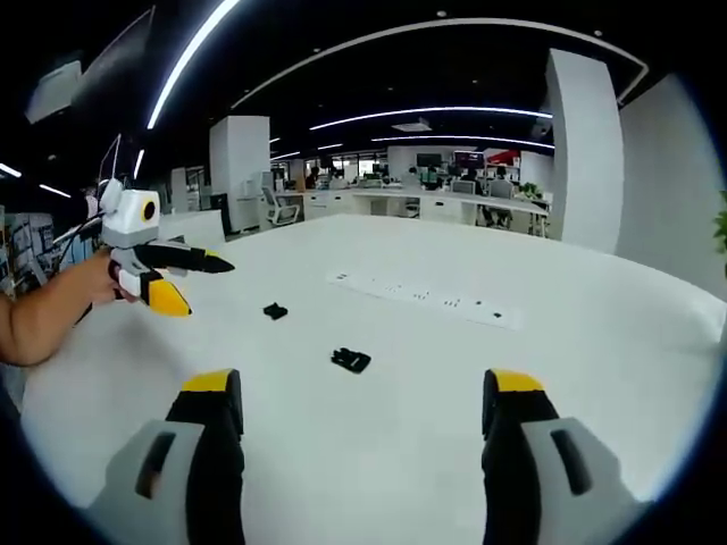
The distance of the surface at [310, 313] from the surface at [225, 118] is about 5.18 metres.
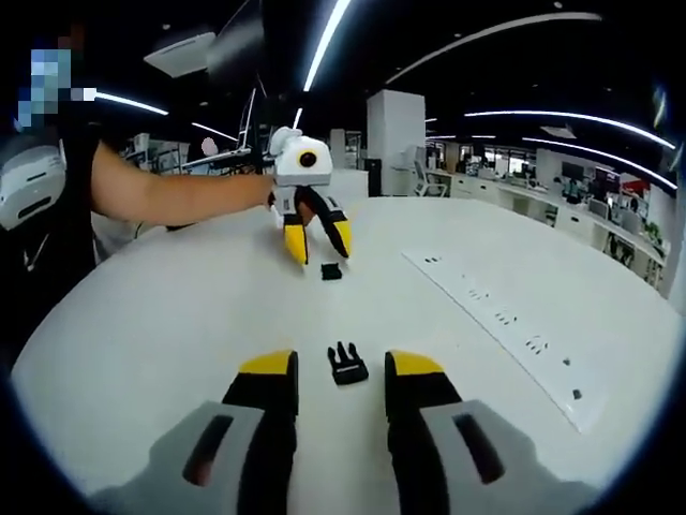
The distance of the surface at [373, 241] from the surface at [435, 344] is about 0.21 metres.
